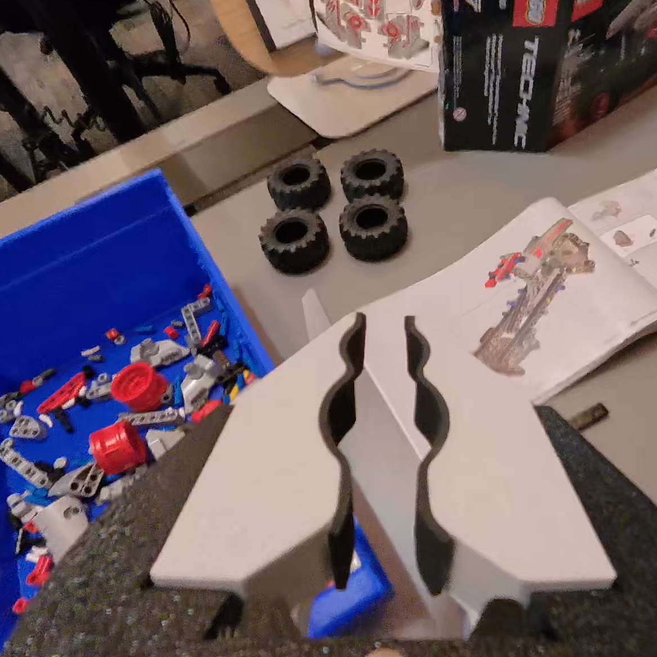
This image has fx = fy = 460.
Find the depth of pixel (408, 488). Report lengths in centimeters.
26.2 cm.
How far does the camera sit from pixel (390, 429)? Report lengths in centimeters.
28.8 cm.
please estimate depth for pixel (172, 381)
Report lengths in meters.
0.355 m.
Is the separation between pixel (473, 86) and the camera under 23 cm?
No.
